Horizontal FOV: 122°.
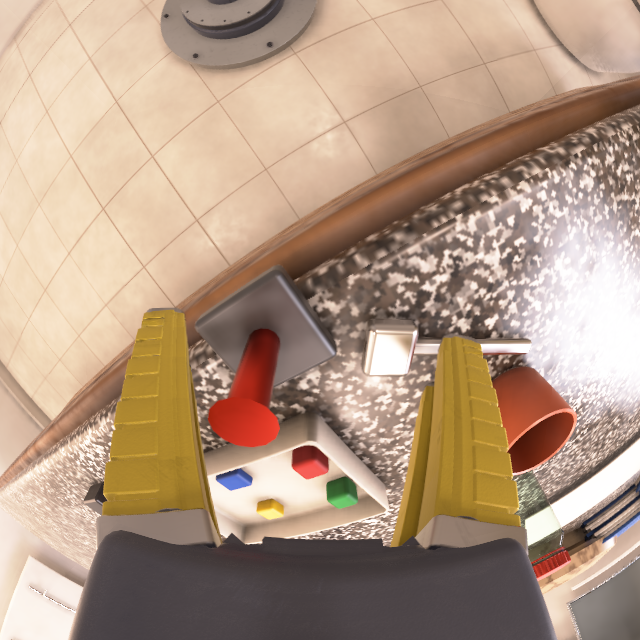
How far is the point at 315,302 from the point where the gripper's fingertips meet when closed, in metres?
0.036

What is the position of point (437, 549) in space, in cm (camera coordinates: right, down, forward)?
(2.4, 4.7, 4.5)

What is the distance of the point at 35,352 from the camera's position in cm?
120.5

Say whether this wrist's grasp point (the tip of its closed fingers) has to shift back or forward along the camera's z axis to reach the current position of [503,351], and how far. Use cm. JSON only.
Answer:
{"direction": "forward", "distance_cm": 2.9}

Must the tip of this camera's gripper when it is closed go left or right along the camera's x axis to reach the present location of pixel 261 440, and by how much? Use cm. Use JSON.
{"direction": "left", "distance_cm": 1.9}

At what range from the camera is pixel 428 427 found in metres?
0.122

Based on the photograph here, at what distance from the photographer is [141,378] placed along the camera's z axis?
0.082m

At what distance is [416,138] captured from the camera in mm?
835

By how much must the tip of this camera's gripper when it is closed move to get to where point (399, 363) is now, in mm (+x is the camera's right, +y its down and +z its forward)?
(50, 6, 23)

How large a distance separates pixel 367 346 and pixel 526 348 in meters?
0.118

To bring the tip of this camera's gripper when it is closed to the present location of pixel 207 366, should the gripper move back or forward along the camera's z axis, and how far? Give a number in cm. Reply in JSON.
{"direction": "forward", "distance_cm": 4.0}

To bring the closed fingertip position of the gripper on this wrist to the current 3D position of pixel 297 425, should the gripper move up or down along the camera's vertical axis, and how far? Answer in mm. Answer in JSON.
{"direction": "down", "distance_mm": 51}

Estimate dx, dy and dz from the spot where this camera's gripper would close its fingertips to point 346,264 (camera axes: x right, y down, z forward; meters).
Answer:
(0.018, -0.050, 0.017)

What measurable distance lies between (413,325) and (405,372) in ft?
0.099

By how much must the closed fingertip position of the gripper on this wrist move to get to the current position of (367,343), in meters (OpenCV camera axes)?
(0.030, -0.006, 0.019)

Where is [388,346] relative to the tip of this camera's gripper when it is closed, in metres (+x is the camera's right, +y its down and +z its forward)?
(0.042, -0.005, 0.017)

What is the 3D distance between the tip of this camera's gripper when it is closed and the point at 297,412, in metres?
0.075

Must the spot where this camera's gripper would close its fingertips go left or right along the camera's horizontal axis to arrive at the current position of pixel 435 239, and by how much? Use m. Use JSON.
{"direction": "right", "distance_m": 0.066}

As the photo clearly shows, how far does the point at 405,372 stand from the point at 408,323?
31mm

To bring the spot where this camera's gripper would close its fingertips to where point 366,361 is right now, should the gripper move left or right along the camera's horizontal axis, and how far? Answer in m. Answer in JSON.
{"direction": "right", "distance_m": 0.030}
